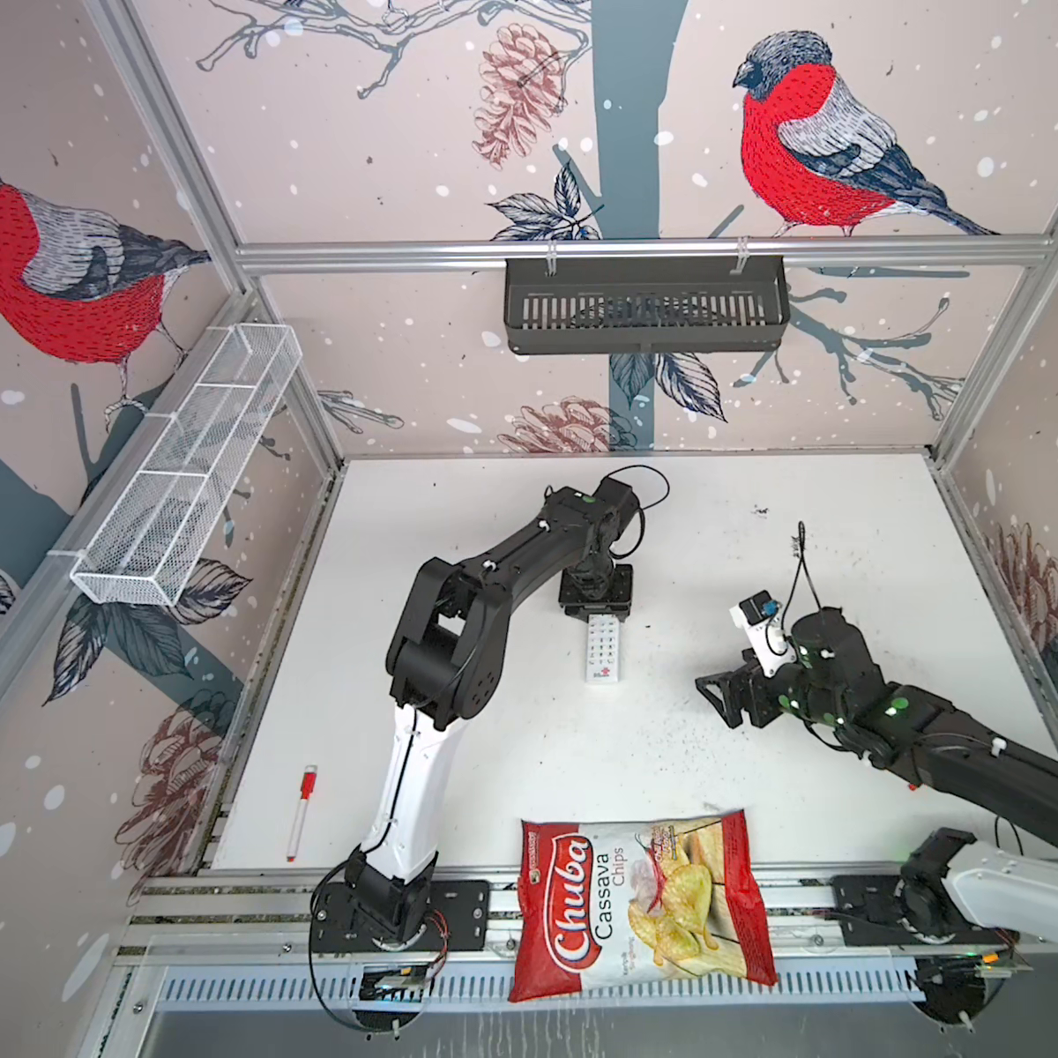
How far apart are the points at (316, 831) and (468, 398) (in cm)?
74.2
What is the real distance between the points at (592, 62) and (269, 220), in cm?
52.0
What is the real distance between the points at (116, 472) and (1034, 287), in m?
1.28
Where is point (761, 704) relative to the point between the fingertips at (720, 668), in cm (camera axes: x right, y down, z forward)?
2.8, 1.6, -10.4
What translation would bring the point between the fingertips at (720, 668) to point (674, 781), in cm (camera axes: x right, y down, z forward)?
-6.0, 15.3, 1.1
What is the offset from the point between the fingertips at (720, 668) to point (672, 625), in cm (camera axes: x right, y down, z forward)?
-4.6, -2.7, 16.5
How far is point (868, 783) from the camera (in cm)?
85.4
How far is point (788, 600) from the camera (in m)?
0.74
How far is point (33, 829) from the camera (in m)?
0.63
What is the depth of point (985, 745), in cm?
54.5
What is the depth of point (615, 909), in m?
0.71
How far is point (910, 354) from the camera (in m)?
1.12
